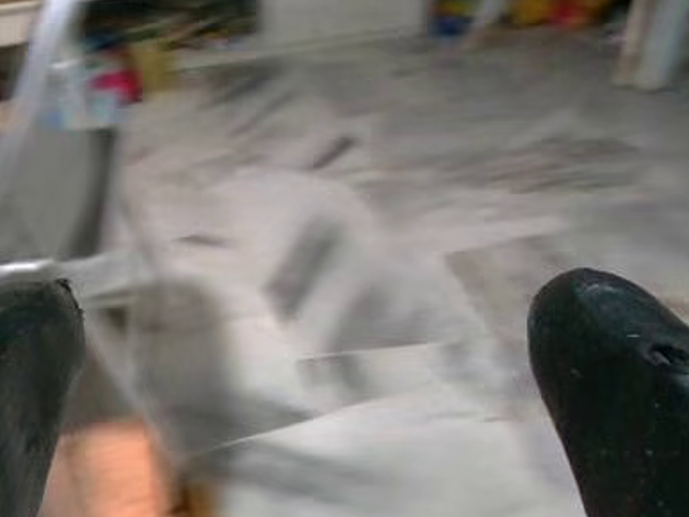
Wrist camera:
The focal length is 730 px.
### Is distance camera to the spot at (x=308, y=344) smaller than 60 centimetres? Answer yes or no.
No

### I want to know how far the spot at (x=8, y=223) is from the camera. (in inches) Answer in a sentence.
Along the camera's viewing axis, the spot at (x=8, y=223) is 29.0 inches out.

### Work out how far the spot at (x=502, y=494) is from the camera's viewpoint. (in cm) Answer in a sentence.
From where the picture was taken, the spot at (x=502, y=494) is about 101.7 centimetres away.

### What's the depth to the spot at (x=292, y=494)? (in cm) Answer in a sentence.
The camera is separated from the spot at (x=292, y=494) by 100.4 centimetres.

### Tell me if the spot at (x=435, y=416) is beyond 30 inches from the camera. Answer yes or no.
Yes

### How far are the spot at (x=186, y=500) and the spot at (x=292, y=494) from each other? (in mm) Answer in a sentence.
The Euclidean distance from the spot at (x=186, y=500) to the spot at (x=292, y=494) measures 152 millimetres.

